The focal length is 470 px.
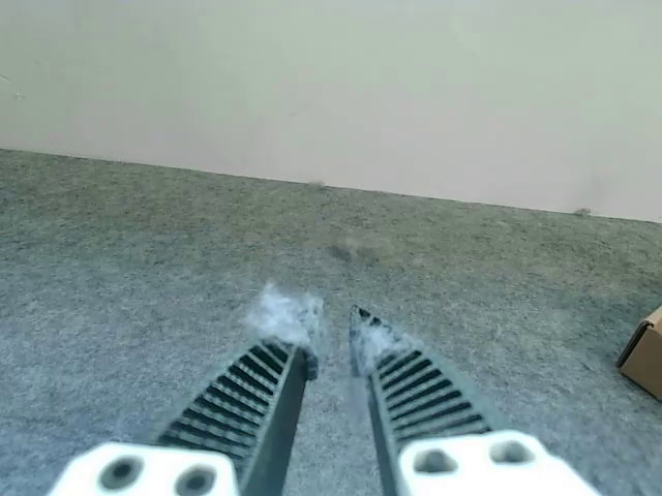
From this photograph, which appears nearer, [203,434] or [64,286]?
[203,434]

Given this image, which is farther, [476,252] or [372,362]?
[476,252]

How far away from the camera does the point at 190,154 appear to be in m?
0.450

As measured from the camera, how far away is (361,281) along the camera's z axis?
13.70 inches

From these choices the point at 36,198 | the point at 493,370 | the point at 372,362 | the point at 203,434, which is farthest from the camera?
the point at 36,198

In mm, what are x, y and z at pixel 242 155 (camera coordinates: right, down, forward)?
(-85, -87, 449)

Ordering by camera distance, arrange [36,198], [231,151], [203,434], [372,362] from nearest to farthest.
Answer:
[203,434], [372,362], [36,198], [231,151]

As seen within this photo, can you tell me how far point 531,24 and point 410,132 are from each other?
12.7 cm

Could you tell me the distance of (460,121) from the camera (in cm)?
42.5

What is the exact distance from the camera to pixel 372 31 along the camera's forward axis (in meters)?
0.383

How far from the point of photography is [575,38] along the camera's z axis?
0.383 m

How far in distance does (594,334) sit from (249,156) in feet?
1.065

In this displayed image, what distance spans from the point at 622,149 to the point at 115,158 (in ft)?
1.573

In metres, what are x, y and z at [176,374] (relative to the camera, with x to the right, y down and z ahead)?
(-0.085, 0.070, 0.257)

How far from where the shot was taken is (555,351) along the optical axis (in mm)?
311

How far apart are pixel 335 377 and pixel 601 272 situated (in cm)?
26.4

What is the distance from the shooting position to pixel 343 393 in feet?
0.859

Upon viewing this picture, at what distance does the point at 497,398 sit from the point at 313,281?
0.468 ft

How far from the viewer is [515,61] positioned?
0.395 metres

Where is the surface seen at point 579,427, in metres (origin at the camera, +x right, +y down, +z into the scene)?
(0.139, 0.101, 0.263)

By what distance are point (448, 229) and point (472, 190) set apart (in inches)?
2.48

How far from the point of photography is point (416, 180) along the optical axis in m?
0.460
